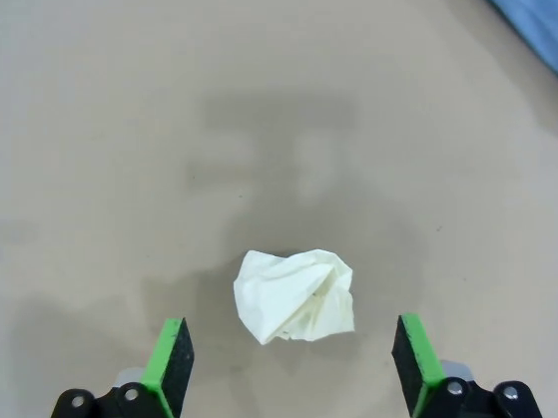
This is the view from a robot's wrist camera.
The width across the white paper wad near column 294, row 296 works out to 5.6 cm.
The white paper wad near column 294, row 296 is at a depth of 16.2 cm.
